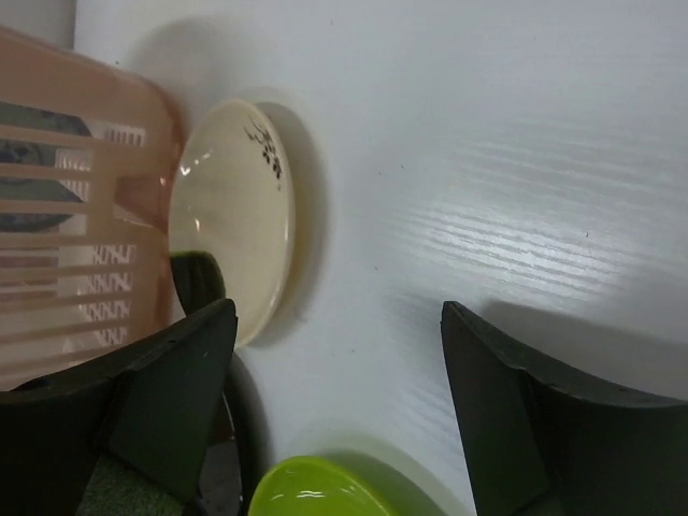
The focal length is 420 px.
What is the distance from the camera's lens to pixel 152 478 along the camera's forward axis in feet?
0.29

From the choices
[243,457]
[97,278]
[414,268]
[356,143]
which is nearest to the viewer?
[414,268]

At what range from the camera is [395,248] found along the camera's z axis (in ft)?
0.59

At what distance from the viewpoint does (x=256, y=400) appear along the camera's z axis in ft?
0.85

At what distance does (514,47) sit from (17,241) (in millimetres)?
293

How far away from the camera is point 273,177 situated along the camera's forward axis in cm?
24.4

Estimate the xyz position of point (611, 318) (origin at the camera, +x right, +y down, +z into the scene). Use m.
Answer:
(0.075, 0.019, 0.121)

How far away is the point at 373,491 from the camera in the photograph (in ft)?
0.55

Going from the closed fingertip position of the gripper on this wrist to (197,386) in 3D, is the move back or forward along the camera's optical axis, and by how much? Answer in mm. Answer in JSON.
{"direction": "back", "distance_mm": 37}

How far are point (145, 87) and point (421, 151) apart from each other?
0.821 ft

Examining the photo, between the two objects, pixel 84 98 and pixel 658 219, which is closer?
pixel 658 219

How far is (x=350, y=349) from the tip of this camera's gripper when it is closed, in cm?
5.6

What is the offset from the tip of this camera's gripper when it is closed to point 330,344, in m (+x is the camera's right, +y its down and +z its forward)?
(-0.005, 0.025, 0.060)

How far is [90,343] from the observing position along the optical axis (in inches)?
12.23

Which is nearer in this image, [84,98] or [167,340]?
[167,340]

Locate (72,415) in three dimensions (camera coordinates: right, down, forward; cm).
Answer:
(-4.3, 2.5, 6.4)

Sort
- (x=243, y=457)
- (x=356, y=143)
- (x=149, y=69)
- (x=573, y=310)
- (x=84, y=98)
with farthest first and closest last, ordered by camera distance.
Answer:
(x=149, y=69), (x=84, y=98), (x=243, y=457), (x=356, y=143), (x=573, y=310)

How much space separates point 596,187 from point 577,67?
0.04 metres

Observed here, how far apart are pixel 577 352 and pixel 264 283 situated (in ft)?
0.56

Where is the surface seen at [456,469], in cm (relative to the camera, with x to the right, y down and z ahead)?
(3.9, 8.1, 15.8)

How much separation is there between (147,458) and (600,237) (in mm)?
130

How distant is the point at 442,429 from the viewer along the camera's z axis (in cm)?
16.3

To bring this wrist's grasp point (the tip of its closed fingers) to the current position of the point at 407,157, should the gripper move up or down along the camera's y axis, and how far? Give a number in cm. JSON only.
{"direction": "up", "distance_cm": 6.0}

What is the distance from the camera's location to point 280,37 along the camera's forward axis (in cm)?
24.3

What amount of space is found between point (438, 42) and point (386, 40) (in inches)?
1.15

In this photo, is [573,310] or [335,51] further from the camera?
[335,51]

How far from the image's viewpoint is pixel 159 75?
37.6 cm
